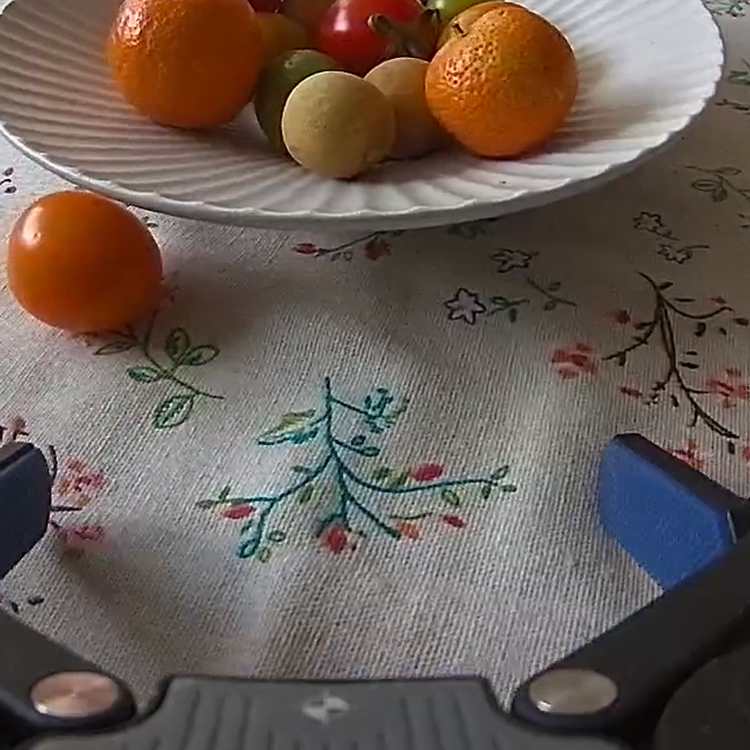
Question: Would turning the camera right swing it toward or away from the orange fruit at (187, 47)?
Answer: away from

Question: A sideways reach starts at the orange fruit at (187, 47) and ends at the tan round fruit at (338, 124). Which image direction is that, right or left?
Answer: right

